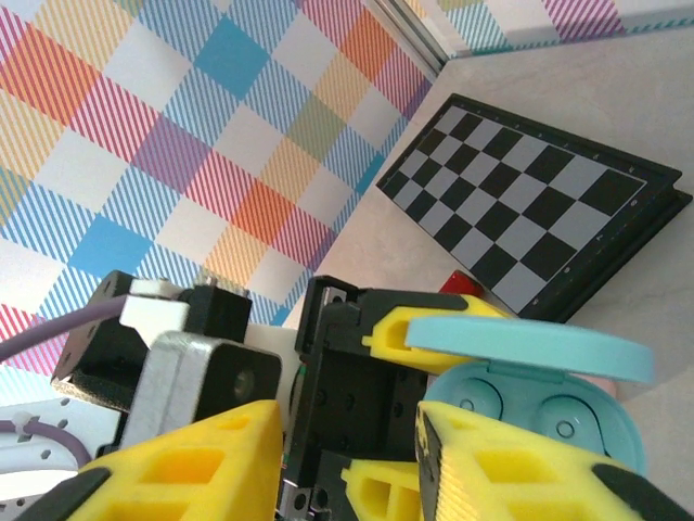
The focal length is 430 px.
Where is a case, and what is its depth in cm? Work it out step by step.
Position in the image: (542, 406)
Edges: (407, 329), (616, 400)
Size in pixels = sqrt((616 - 407)^2 + (400 - 329)^2) = 221 px
Actual size: about 5.8 cm
Depth = focal length * actual size / size in pixels = 430 * 5.8 / 221 = 11.3 cm
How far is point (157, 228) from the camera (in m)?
0.669
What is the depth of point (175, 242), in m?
0.688
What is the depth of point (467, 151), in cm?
55.6
